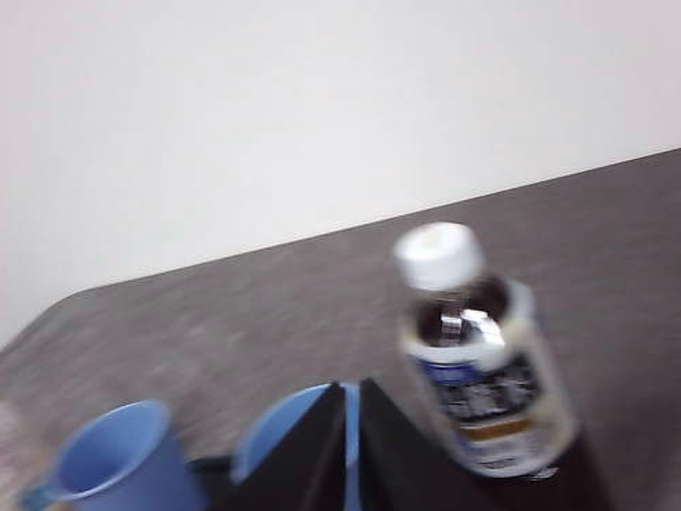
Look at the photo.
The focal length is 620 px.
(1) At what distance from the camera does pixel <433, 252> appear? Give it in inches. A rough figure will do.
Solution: Around 10 inches
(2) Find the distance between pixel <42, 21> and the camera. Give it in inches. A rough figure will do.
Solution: Around 33 inches
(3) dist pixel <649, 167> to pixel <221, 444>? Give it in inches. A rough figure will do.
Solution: Around 21 inches
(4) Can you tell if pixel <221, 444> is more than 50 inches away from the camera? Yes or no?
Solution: No
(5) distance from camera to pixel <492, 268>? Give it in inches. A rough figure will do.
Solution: Around 25 inches
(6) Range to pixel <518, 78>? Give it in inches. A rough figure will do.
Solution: Around 27 inches
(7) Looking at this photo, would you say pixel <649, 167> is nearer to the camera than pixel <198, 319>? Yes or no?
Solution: Yes
